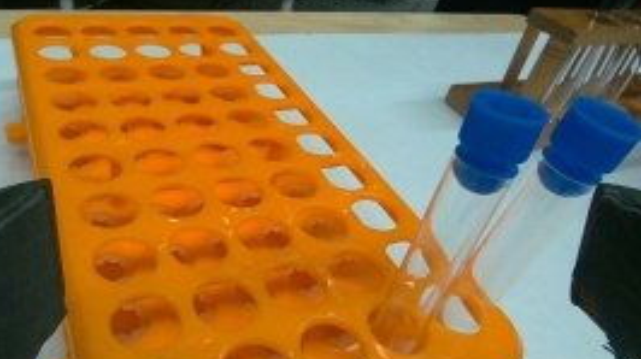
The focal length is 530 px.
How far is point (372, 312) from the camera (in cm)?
15.5
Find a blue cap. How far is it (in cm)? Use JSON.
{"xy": [507, 119], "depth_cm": 10.5}
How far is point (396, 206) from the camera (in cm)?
19.7
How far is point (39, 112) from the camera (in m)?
0.203
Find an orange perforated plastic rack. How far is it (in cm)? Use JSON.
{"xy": [234, 220], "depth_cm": 17.4}
